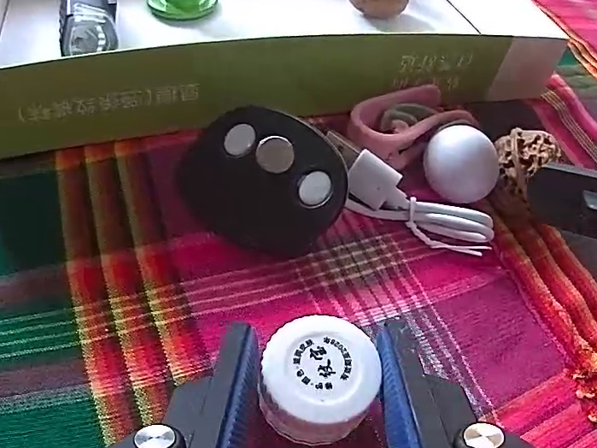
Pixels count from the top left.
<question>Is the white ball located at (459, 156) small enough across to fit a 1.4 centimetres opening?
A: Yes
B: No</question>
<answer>B</answer>
